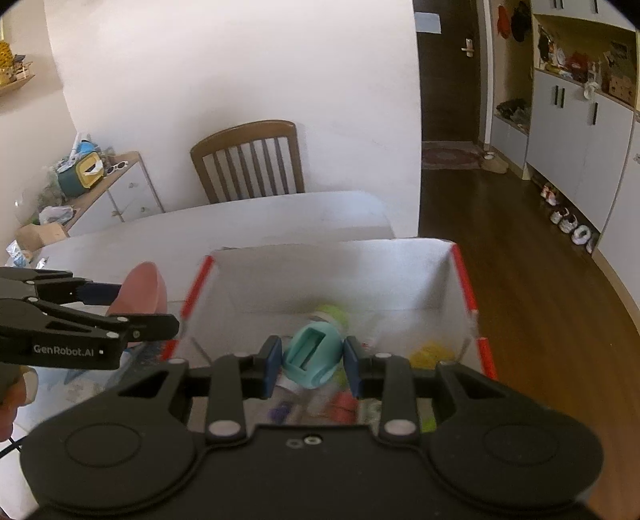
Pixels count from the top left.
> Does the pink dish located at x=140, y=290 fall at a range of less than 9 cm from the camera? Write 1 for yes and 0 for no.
0
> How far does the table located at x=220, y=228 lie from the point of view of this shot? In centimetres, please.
58.2 cm
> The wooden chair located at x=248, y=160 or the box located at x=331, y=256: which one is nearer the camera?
The box
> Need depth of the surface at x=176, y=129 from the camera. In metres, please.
1.114 m
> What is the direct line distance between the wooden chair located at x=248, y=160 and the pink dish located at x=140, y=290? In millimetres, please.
1137 mm
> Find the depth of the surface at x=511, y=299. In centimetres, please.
121.6 cm
